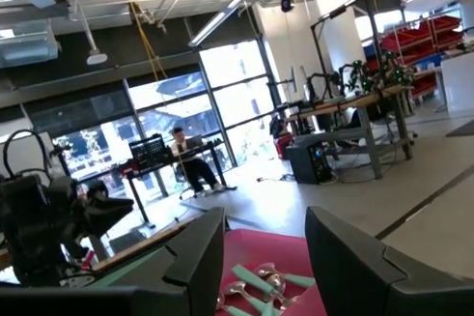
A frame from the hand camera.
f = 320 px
Prompt: how far do I still have to push forward to be even with the handle near column 292, row 277
Report lengths in centimetres. Reply in plain English.
Response: Approx. 27.5 centimeters.

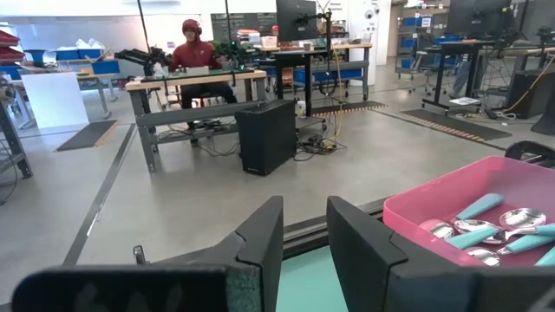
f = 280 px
Prompt: how far do I still have to push forward to be even with the pink tray near column 512, row 178
Report lengths in centimetres. Reply in plain English.
Response: Approx. 27.3 centimeters.

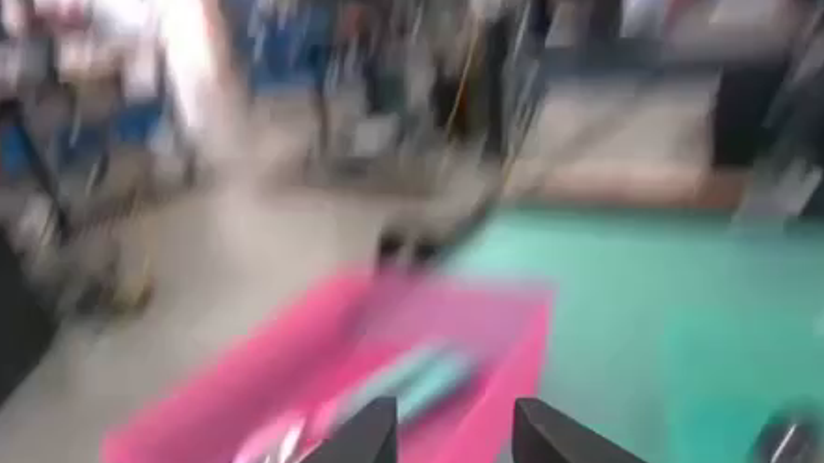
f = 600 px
Prompt: how far do I still have to push forward to be even with the pink tray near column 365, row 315
Report lengths in centimetres. Reply in plain English.
Response: Approx. 38.2 centimeters.

